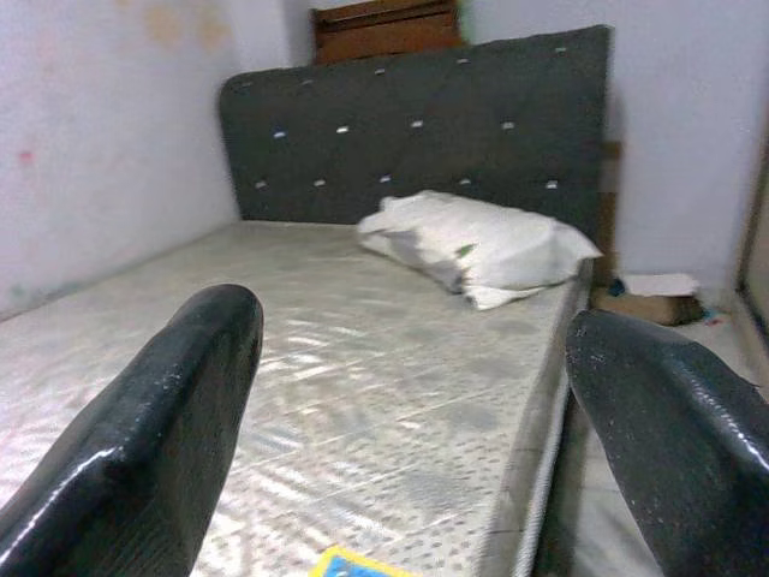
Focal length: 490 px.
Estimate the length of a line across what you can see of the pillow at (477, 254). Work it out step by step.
Real span ≈ 59.7 cm
Opposite edges: (357, 228), (573, 275)
Span in the image = √((573 − 357)² + (275 − 228)²) = 221 px
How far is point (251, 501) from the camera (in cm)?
52.2
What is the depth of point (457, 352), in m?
0.811
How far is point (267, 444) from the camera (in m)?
0.604
